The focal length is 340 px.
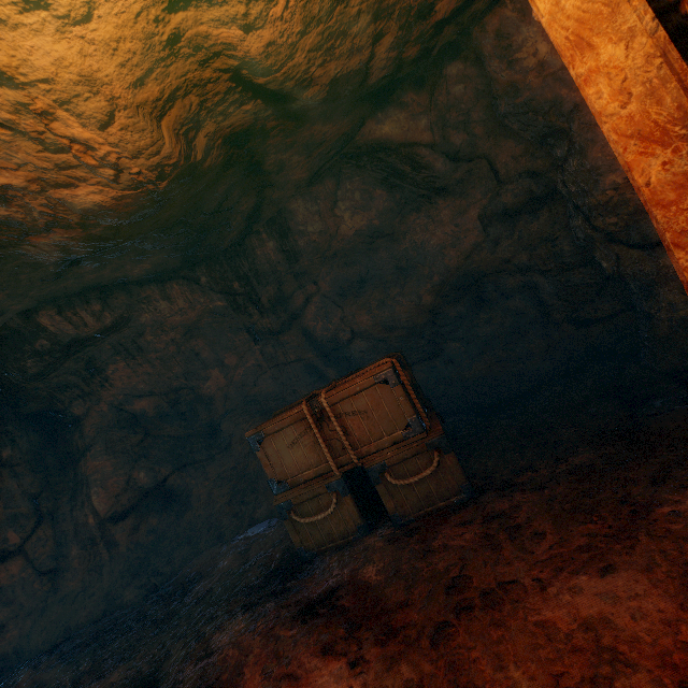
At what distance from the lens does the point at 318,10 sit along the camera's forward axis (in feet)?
9.59

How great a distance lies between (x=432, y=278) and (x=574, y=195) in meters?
2.54

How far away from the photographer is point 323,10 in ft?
9.68

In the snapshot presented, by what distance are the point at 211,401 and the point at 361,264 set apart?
16.0 feet

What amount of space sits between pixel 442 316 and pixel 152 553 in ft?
24.2

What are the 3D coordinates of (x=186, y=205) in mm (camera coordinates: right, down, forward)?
(-2230, -1956, 4871)

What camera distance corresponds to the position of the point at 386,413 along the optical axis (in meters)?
3.86

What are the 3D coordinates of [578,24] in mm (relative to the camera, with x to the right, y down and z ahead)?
(707, -962, 1035)

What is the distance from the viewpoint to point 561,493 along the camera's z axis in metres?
3.07

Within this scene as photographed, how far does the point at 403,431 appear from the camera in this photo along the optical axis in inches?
149

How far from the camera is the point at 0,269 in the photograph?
4.54 meters

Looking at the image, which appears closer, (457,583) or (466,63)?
(457,583)

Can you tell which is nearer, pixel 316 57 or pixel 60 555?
pixel 316 57

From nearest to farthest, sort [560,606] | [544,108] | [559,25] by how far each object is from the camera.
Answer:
[559,25] → [560,606] → [544,108]

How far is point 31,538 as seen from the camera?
5977 mm

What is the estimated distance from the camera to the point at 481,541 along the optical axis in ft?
9.86

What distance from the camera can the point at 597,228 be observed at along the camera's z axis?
4.68 m

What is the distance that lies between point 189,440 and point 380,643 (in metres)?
6.60

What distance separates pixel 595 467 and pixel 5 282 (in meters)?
7.60

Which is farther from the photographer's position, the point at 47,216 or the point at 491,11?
the point at 491,11

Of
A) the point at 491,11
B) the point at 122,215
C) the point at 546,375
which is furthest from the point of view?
the point at 546,375

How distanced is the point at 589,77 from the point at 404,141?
510 cm

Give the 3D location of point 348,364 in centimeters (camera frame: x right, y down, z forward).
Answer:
(12, 54, 880)
